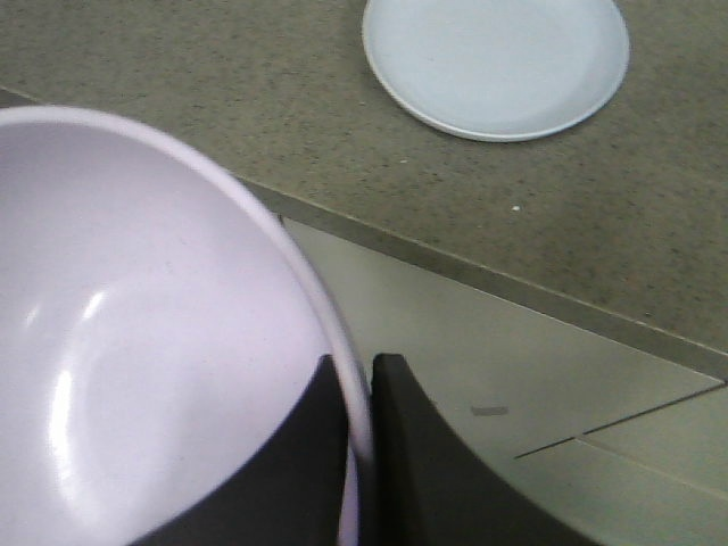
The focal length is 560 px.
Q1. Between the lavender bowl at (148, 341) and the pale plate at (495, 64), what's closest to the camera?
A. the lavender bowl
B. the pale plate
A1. A

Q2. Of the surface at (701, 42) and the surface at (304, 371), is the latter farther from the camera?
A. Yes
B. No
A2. B

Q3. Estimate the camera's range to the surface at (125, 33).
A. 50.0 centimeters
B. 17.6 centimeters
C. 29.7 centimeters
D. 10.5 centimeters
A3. A

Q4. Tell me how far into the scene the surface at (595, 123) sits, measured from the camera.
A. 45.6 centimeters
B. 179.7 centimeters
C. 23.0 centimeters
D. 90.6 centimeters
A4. A

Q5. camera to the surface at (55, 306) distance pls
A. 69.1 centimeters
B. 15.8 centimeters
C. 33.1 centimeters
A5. B

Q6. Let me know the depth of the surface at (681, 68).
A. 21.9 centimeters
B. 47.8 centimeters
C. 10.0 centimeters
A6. B

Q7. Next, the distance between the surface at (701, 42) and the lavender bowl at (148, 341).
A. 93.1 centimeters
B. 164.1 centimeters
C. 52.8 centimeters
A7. C

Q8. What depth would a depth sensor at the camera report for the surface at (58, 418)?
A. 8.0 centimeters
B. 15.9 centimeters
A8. B

